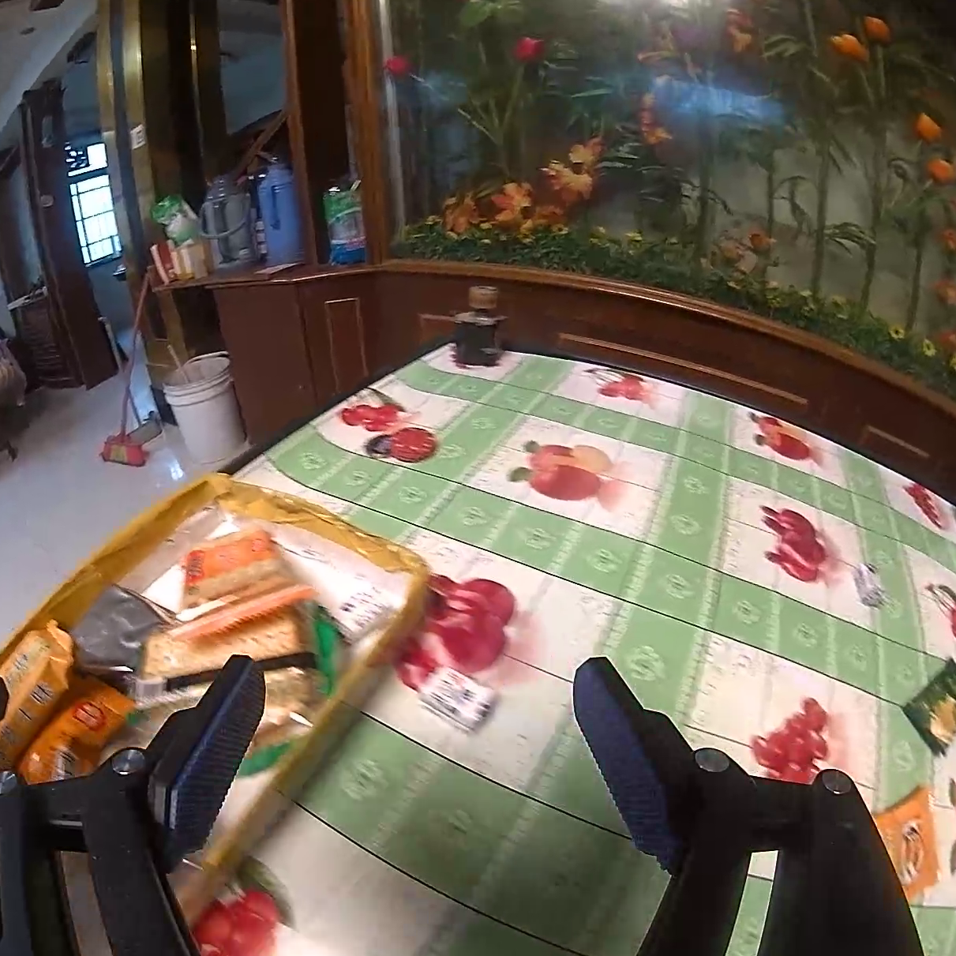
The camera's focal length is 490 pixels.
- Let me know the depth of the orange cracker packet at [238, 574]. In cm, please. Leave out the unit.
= 22.9
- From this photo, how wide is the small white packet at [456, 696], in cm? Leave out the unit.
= 2.3
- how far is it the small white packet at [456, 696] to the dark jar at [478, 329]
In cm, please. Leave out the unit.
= 43.7
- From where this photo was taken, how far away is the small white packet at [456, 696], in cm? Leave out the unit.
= 21.8
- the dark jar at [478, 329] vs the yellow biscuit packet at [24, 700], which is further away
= dark jar
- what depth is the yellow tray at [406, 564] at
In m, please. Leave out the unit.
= 0.261
